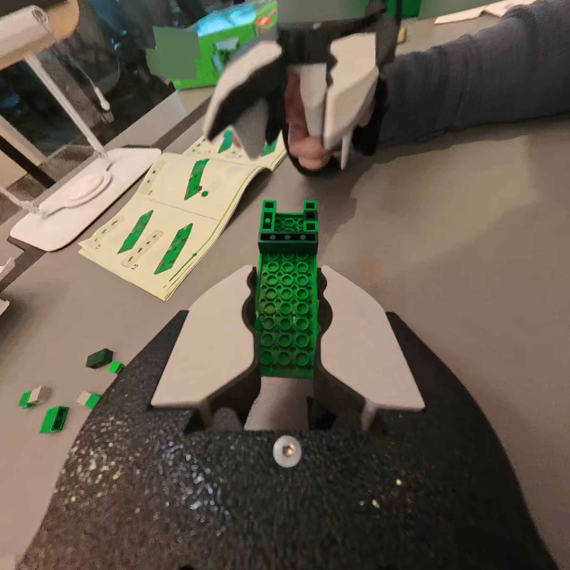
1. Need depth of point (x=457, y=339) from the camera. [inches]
About 5.7 in from the camera.
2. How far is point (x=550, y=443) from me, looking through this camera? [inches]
That's 4.4 in.
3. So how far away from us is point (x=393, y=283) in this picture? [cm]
17.4 cm from the camera.
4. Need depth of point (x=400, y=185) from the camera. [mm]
224 mm from the camera.
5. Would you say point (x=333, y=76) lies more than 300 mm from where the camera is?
no
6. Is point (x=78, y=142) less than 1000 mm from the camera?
no
